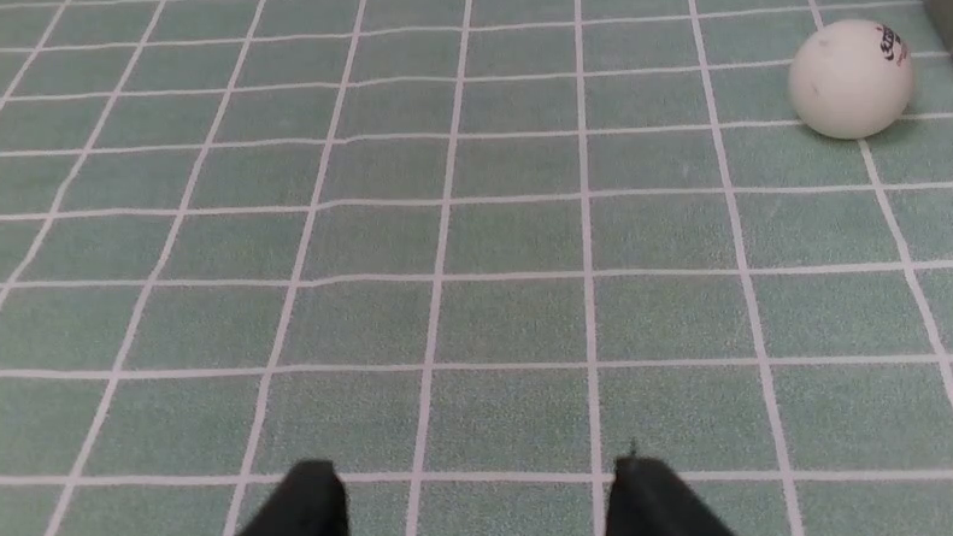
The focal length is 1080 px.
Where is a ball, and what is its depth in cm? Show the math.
Pixel: (851, 78)
Edges: (851, 19), (851, 140)
Span in the image = 140 - 19 = 121 px
Real span ~ 4.0 cm
Depth = focal length * real span / span in the image = 1080 * 4.0 / 121 = 35.7 cm
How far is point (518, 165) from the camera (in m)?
0.392
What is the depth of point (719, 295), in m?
0.336
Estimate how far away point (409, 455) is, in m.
0.301
